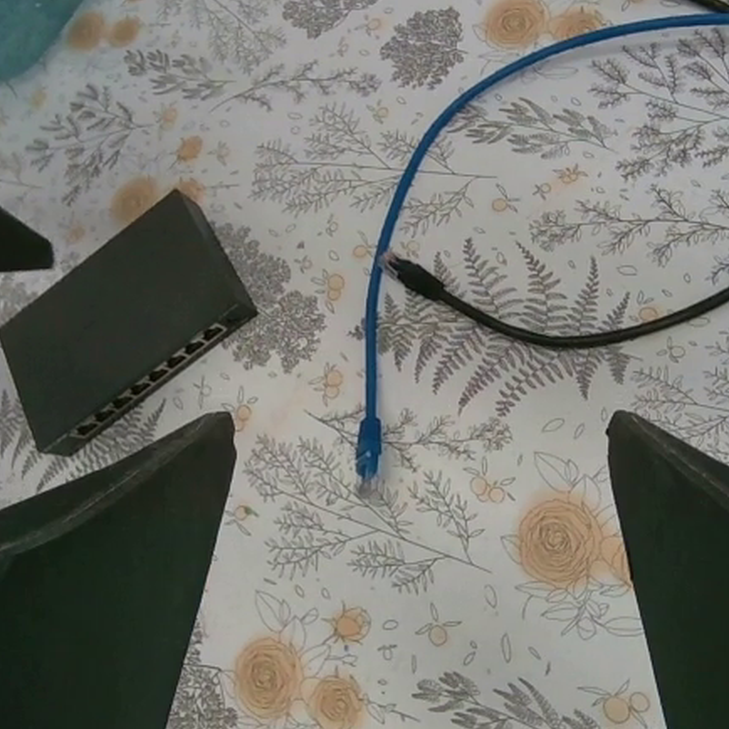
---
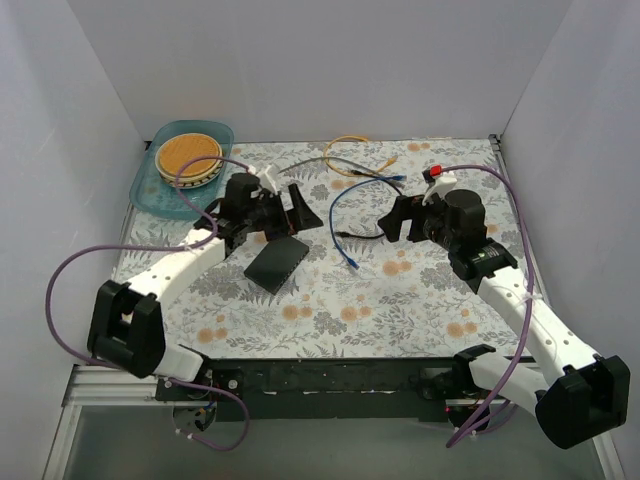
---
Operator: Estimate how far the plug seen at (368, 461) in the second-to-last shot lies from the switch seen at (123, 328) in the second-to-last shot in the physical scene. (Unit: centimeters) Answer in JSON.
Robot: {"value_cm": 18.8}
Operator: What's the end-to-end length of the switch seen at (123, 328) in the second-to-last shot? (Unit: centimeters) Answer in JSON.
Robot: {"value_cm": 16.4}
